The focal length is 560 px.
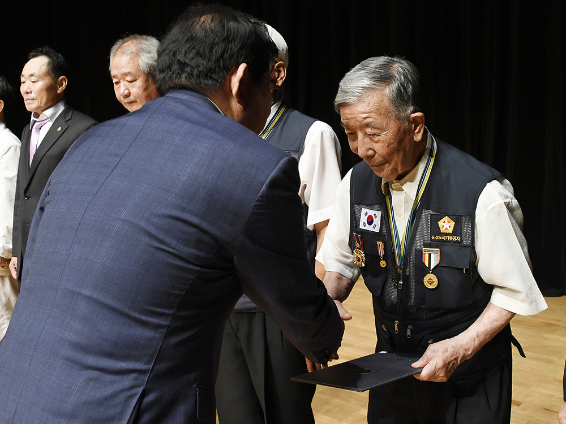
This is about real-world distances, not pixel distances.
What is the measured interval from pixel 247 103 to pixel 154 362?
554 millimetres

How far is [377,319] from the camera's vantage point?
69.7 inches

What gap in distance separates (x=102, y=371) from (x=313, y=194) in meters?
1.06

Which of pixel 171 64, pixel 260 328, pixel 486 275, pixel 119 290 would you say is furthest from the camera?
pixel 260 328

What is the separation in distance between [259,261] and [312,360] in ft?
1.18

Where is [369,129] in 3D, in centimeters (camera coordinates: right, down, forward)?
(24, -23, 156)

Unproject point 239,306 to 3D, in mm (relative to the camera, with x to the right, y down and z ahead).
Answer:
(-142, 308, 1819)

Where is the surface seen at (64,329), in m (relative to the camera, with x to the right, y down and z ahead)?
(-0.37, 0.20, 0.95)

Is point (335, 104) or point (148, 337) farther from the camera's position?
point (335, 104)

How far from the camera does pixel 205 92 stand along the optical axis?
1123mm

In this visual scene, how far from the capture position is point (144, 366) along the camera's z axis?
959 millimetres

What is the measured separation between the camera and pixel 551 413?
9.22 feet

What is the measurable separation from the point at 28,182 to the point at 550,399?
9.99 ft

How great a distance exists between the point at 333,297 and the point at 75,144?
3.12 feet

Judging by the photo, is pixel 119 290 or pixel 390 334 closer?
pixel 119 290

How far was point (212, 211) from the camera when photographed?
0.97 metres

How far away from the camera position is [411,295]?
1.58 metres

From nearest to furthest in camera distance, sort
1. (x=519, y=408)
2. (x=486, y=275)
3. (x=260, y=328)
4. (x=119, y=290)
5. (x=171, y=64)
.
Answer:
1. (x=119, y=290)
2. (x=171, y=64)
3. (x=486, y=275)
4. (x=260, y=328)
5. (x=519, y=408)

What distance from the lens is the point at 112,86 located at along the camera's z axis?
758cm

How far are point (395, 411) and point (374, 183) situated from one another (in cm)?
70

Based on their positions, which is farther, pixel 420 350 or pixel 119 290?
pixel 420 350

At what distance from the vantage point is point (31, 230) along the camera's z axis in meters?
1.22

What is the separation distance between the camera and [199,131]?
1020mm
